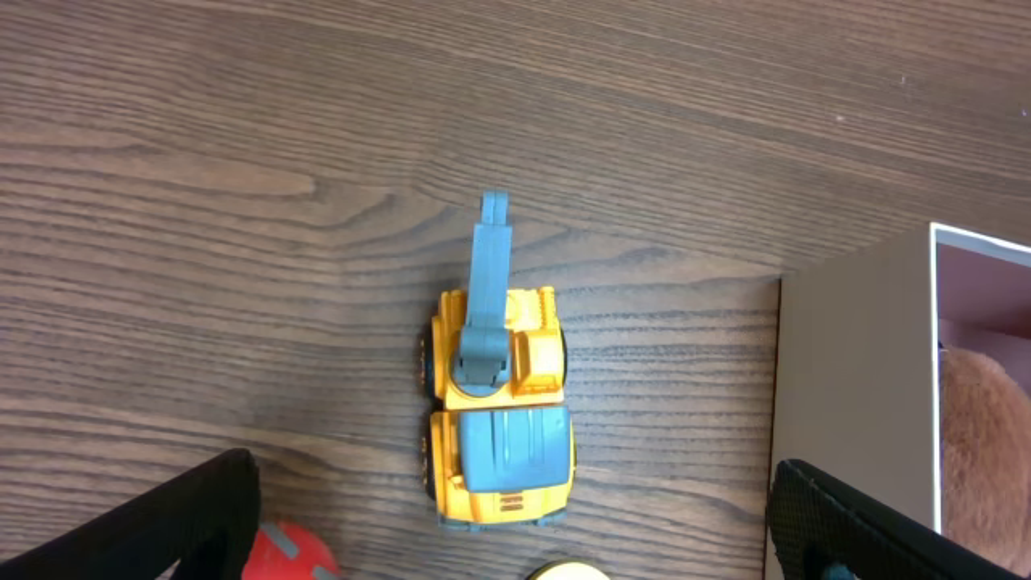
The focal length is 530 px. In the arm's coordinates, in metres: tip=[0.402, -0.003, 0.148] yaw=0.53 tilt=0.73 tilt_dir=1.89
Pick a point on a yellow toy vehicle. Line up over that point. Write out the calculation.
Yellow toy vehicle: pixel (500, 448)
Going straight down, the gripper lands at: (468, 452)
Gap right in the image ≈ 0.011 m
Gap up in the image ≈ 0.001 m
Image right, in the arm's axes = (cos(yaw), sin(yaw)) = (cos(0.53), sin(0.53)) = (0.863, 0.506)
Image up, in the arm's axes = (-sin(yaw), cos(yaw)) = (-0.506, 0.863)
Move = gap right × image right + gap up × image up = 0.011 × (0.863, 0.506) + 0.001 × (-0.506, 0.863) = (0.009, 0.006) m
New position = tip + move = (0.402, -0.003) + (0.009, 0.006) = (0.411, 0.003) m
Length of the move = √(0.009² + 0.006²) = 0.011 m
Lined up already (within 0.02 m)? 0.011 < 0.02, so yes
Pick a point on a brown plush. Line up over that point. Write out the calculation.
Brown plush: pixel (986, 405)
Going straight down, the gripper lands at: (468, 452)
Gap right in the image ≈ 0.206 m
Gap up in the image ≈ 0.018 m
Image right, in the arm's axes = (cos(yaw), sin(yaw)) = (cos(0.53), sin(0.53)) = (0.863, 0.506)
Image up, in the arm's axes = (-sin(yaw), cos(yaw)) = (-0.506, 0.863)
Move = gap right × image right + gap up × image up = 0.206 × (0.863, 0.506) + 0.018 × (-0.506, 0.863) = (0.169, 0.120) m
New position = tip + move = (0.402, -0.003) + (0.169, 0.120) = (0.571, 0.117) m
Length of the move = √(0.169² + 0.120²) = 0.207 m
Lined up already (within 0.02 m)? 0.207 ≥ 0.02, so no
